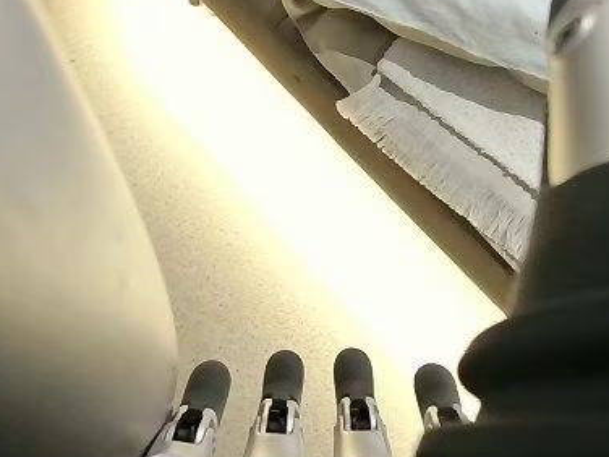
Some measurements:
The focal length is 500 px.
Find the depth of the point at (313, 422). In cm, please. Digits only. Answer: 61.5
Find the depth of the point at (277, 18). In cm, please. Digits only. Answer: 67.1
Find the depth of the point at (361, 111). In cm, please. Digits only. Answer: 61.0
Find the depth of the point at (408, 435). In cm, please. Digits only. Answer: 62.9
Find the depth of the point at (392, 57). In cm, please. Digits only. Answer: 57.3
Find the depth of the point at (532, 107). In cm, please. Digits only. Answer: 52.2
